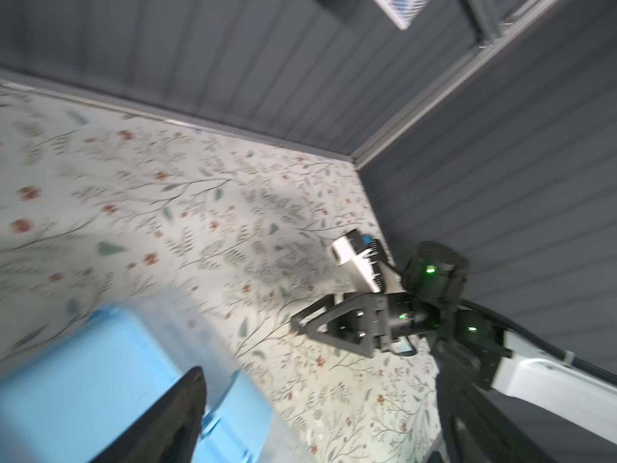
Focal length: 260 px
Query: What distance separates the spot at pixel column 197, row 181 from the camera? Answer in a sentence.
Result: The depth of the spot at pixel column 197, row 181 is 46.2 centimeters.
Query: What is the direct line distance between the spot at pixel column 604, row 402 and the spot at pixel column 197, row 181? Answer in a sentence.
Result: The distance separating the spot at pixel column 604, row 402 and the spot at pixel column 197, row 181 is roughly 58.8 centimeters.
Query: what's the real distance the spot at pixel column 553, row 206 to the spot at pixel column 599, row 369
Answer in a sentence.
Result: The real-world distance between the spot at pixel column 553, row 206 and the spot at pixel column 599, row 369 is approximately 39.8 centimeters.
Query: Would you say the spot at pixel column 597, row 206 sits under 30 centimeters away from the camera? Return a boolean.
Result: False
